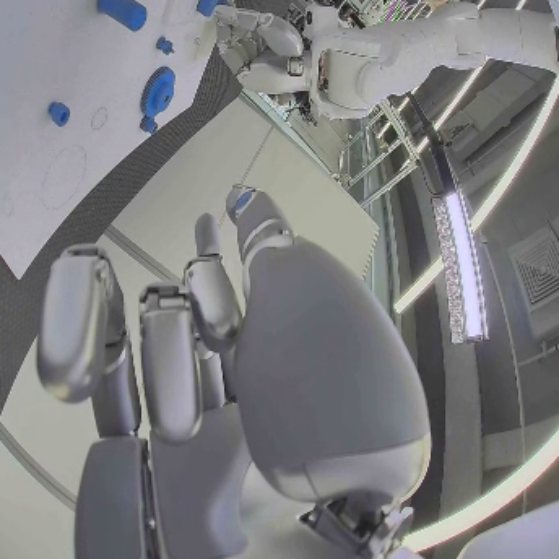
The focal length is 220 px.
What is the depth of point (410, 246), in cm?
212.3
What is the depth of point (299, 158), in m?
1.282
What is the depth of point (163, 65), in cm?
22.4
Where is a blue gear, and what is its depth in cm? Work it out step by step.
Pixel: (160, 90)
Edge pixels: (149, 119), (167, 67)
Size in pixels = sqrt((167 - 149)**2 + (119 - 67)**2) = 55 px
Actual size ~ 6.4 cm
Distance = focal length * actual size / size in pixels = 220 * 6.4 / 55 = 25.6 cm
